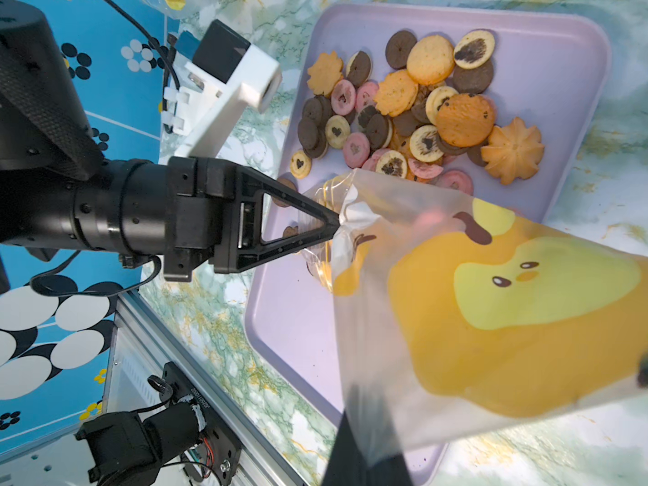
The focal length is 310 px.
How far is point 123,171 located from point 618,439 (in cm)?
35.9

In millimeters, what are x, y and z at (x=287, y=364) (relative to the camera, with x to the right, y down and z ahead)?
(-41, 134, 374)

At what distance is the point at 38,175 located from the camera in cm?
19.0

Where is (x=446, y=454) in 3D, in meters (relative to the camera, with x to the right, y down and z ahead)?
(0.107, 0.170, 0.260)

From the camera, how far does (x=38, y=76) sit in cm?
15.5

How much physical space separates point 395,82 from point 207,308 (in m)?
0.40

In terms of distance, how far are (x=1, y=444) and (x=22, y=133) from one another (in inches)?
29.78

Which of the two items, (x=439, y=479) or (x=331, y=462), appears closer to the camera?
(x=331, y=462)

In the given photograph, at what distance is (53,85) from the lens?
16.1 cm

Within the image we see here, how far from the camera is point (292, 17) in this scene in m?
0.35

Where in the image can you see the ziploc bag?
[516,321]

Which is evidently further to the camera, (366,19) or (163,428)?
(163,428)

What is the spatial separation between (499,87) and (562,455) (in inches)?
10.26

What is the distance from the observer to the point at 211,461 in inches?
18.55

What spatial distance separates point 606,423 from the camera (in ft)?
0.64

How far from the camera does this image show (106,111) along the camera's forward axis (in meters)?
0.54

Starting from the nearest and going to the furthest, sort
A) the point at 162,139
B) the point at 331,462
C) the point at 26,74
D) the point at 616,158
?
1. the point at 331,462
2. the point at 26,74
3. the point at 616,158
4. the point at 162,139

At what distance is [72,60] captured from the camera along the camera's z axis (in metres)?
0.49
